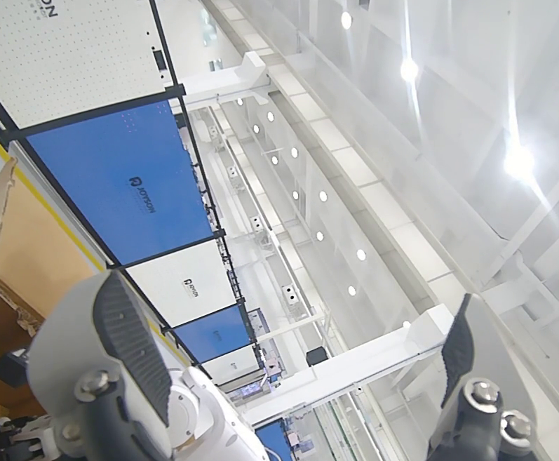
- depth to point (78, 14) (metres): 1.97
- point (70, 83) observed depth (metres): 2.17
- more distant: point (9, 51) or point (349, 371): point (349, 371)
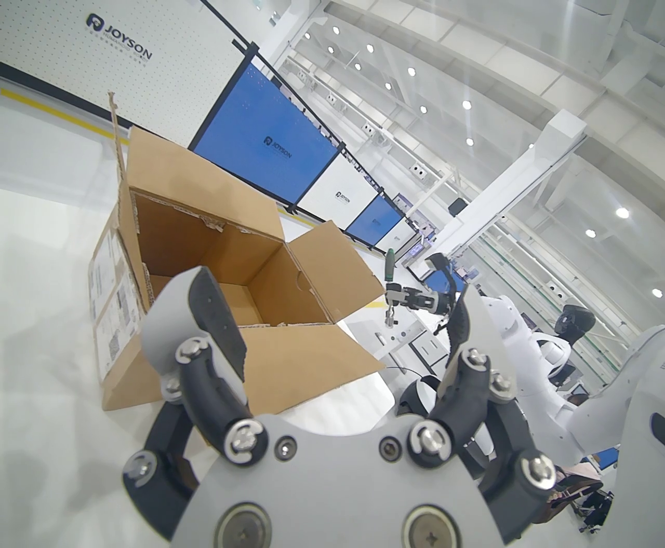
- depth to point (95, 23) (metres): 1.32
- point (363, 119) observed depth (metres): 6.59
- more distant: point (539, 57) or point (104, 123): point (539, 57)
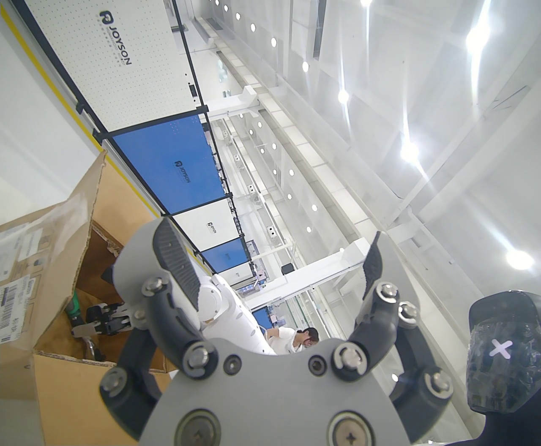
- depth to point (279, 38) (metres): 6.32
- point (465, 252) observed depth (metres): 3.78
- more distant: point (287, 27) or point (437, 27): point (287, 27)
